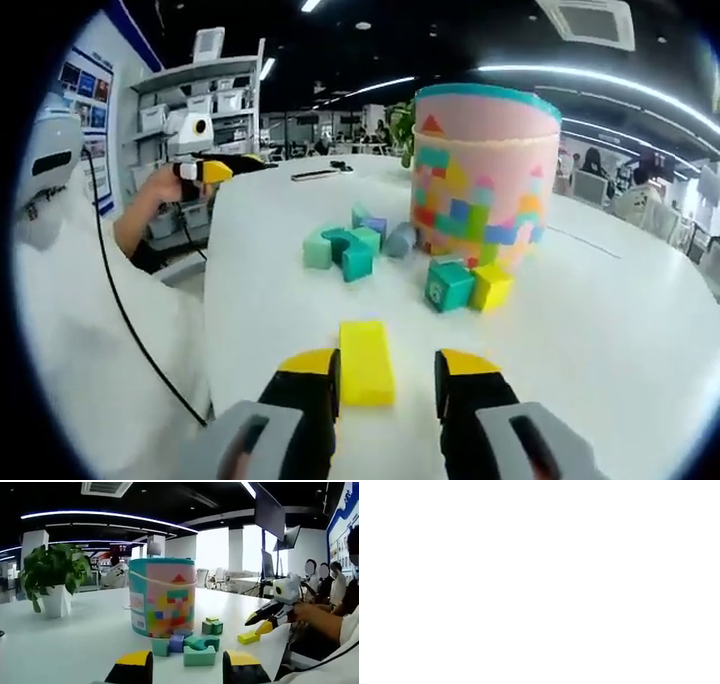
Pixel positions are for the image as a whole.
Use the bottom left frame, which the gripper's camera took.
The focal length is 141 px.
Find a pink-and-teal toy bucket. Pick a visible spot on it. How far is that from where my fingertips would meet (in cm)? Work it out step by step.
Where the fingertips would meet: at (181, 645), depth ≈ 12.4 cm
Pink-and-teal toy bucket: at (162, 596), depth ≈ 32.9 cm
Forward = object depth − fingertip depth = 32.9 − 12.4 = 20.5 cm
Right of the fingertips ≈ -5.0 cm
Down from the fingertips ≈ -3.9 cm
Distance = √(forward² + right² + down²) = √(20.5² + (-5.0)² + (-3.9)²) = 21.5 cm
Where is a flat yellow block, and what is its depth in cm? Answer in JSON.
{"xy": [247, 636], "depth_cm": 32.0}
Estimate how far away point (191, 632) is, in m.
0.336
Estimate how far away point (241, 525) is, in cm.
441.1
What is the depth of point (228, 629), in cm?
40.4
